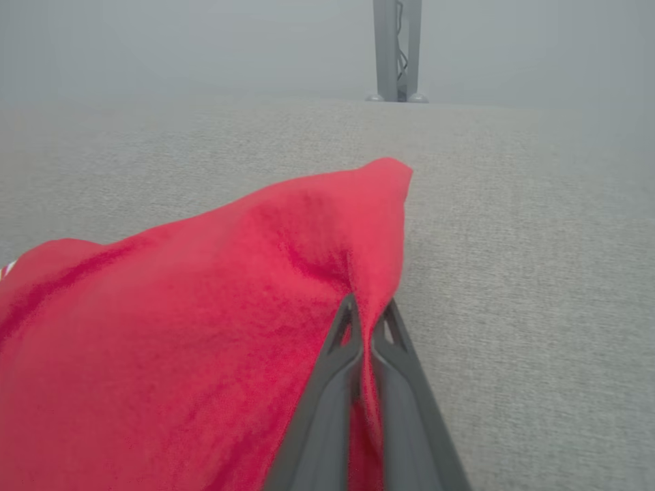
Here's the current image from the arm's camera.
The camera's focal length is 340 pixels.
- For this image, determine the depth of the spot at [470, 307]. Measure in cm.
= 15.5
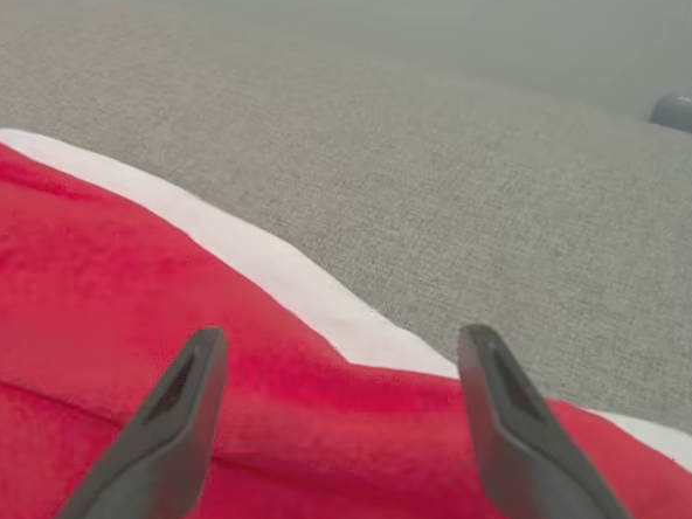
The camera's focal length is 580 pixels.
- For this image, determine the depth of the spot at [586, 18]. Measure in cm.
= 51.1
